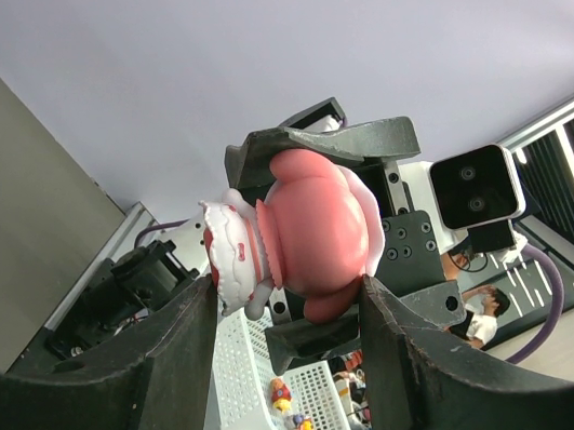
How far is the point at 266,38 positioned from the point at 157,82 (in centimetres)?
20.0

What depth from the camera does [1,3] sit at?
26.23 inches

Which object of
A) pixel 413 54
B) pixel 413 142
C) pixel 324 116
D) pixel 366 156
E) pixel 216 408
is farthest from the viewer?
pixel 413 54

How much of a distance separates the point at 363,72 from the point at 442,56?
0.447 feet

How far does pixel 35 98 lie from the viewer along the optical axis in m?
0.705

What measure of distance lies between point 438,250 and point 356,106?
22.79 inches

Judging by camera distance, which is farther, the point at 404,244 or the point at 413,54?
the point at 413,54

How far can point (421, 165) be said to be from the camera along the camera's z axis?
25.3 cm

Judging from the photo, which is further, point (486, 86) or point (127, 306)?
point (486, 86)

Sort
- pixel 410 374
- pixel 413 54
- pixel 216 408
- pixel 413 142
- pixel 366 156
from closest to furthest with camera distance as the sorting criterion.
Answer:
pixel 410 374, pixel 366 156, pixel 413 142, pixel 216 408, pixel 413 54

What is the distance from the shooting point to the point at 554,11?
2.322ft

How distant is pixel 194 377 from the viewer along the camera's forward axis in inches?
3.99

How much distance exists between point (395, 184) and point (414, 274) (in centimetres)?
5.1

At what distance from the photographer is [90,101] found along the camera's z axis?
2.401 feet

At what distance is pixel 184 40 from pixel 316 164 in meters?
0.645

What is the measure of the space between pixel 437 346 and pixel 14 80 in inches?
31.70

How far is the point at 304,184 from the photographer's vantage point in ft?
0.463

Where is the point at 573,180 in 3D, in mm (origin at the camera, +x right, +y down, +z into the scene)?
(2357, -280, 3467)

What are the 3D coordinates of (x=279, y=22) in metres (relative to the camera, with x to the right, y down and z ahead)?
(-0.012, -0.313, 0.696)

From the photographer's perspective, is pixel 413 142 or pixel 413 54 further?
pixel 413 54

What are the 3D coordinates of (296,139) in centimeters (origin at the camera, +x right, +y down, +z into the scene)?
(0.3, -2.6, 14.6)

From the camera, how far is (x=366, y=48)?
2.360 feet

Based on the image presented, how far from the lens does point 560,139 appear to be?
10.905 ft
